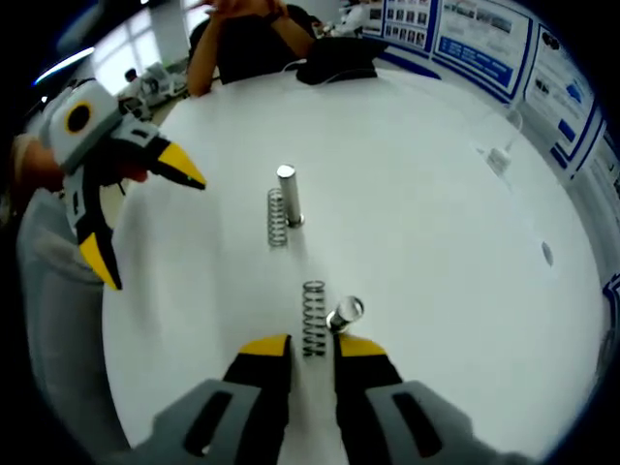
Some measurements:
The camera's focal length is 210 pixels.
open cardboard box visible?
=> no
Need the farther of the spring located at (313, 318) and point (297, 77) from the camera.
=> point (297, 77)
